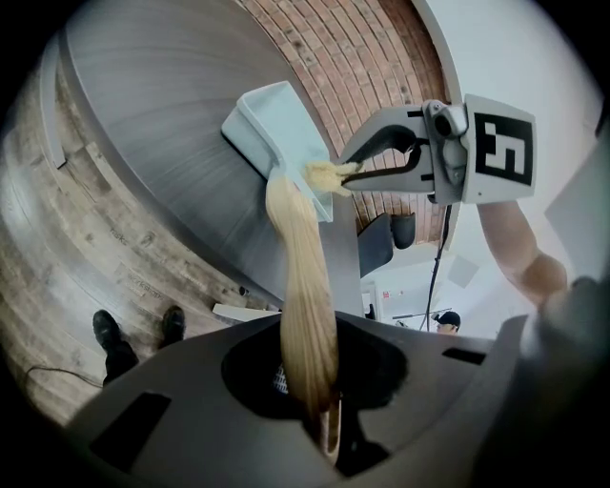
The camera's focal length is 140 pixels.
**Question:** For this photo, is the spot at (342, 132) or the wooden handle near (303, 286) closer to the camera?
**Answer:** wooden handle near (303, 286)

